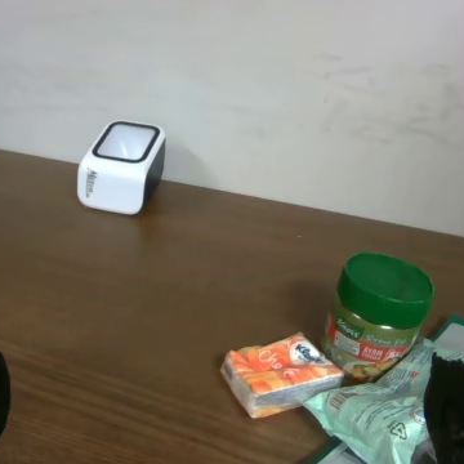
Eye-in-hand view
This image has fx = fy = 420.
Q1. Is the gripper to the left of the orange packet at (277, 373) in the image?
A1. Yes.

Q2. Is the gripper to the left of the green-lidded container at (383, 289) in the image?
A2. Yes.

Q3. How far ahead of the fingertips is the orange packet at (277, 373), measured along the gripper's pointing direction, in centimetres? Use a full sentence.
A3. The forward distance from the fingertips along the tool axis to the orange packet at (277, 373) is 15.6 centimetres.

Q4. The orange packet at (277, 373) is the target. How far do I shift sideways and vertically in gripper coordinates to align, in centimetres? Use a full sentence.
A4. Aligning the claw with the orange packet at (277, 373) in the tool frame takes 5.0 centimetres to the right and 14.3 centimetres down.

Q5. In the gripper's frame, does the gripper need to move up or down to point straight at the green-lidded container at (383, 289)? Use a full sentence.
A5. To aim directly at the green-lidded container at (383, 289), the end effector must shift, in its own frame, down.

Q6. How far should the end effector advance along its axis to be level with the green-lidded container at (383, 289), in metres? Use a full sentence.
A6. The approach depth from the fingertips to the green-lidded container at (383, 289) is about 0.181 metres.

